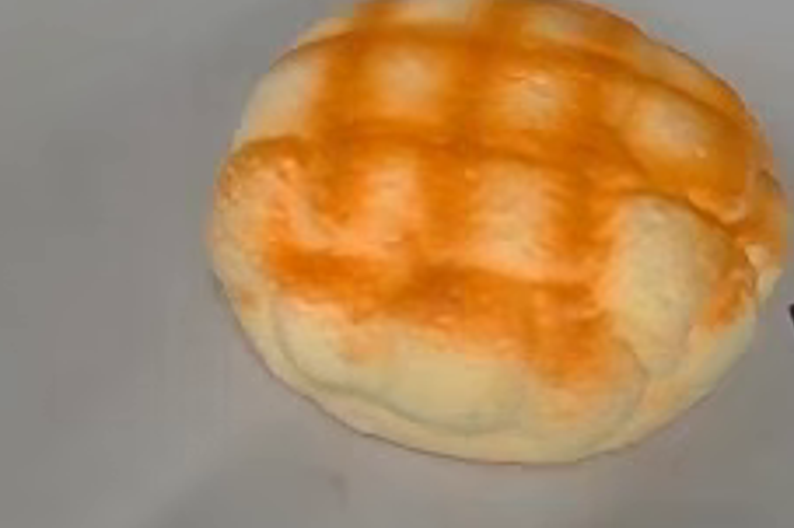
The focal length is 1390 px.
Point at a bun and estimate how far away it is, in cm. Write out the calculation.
Pixel: (494, 211)
Endpoints: (248, 103), (742, 350)
Apparent span = √((742 − 248)² + (350 − 103)²) = 552 px
Actual span ≈ 8.6 cm
Distance = focal length × actual span ÷ apparent span = 1390 × 8.6 ÷ 552 = 21.7 cm
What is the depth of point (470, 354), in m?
0.20
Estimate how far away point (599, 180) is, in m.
0.21
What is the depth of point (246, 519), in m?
0.21
